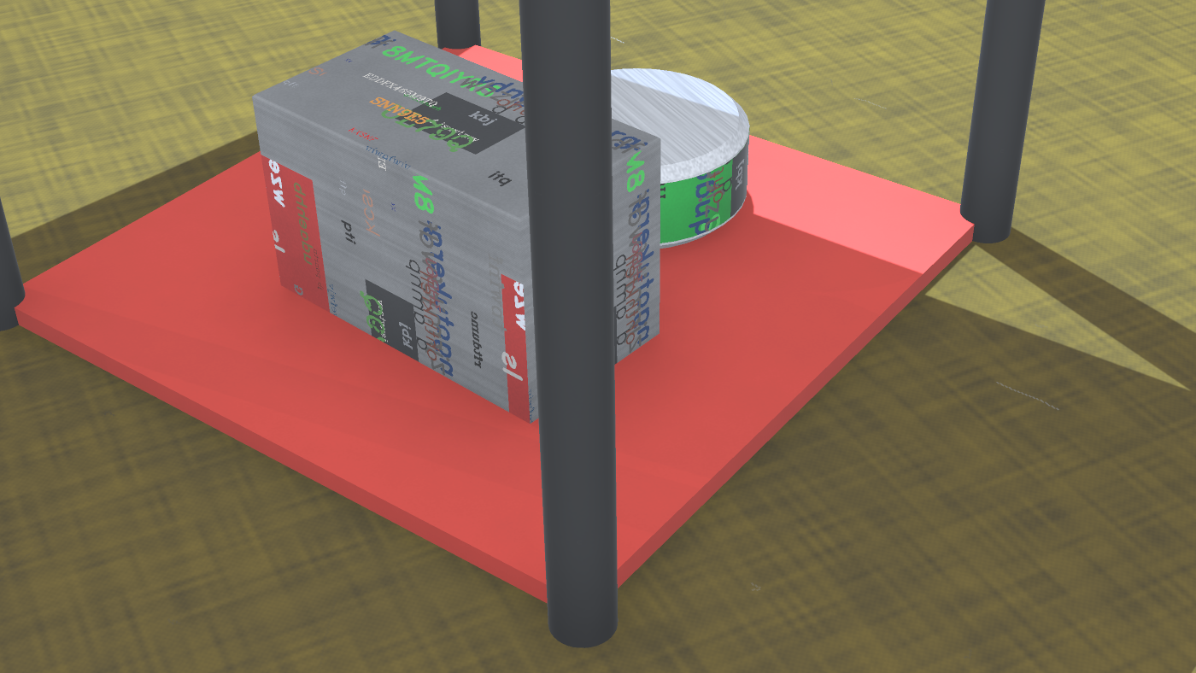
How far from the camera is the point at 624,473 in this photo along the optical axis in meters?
0.51

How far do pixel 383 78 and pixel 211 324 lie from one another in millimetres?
105

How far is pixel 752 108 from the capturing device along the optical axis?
715 mm

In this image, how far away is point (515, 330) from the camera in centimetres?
51.2

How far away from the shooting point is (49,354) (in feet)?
1.90

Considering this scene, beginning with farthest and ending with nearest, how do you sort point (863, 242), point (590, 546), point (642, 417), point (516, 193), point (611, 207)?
point (863, 242) > point (642, 417) > point (516, 193) > point (590, 546) > point (611, 207)

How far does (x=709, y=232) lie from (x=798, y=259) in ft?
0.11

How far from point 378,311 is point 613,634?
0.15 meters

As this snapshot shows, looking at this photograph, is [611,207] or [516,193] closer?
[611,207]

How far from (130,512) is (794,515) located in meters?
0.20

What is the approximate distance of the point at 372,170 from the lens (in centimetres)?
52.5

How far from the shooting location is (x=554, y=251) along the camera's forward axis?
387 mm

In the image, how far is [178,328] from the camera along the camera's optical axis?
0.58m

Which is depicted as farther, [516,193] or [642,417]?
[642,417]

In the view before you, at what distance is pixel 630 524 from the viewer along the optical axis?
0.49m

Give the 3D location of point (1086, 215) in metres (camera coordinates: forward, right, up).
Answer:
(0.641, 0.187, 0.046)

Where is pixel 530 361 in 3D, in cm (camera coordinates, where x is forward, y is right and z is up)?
(51.7, -2.1, -0.8)
